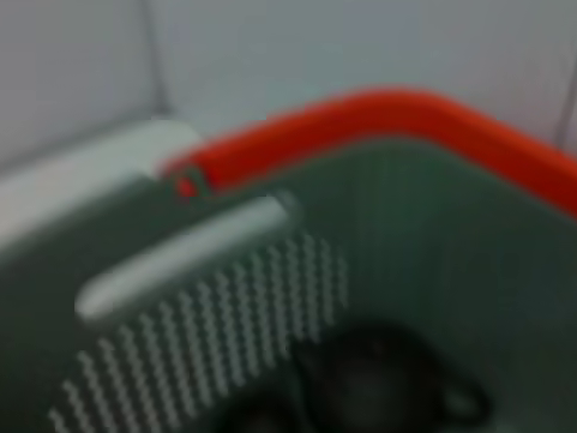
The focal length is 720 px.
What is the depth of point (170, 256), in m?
0.523
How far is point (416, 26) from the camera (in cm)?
40.8
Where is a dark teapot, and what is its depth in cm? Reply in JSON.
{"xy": [379, 392], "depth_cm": 38.6}
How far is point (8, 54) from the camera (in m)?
0.566
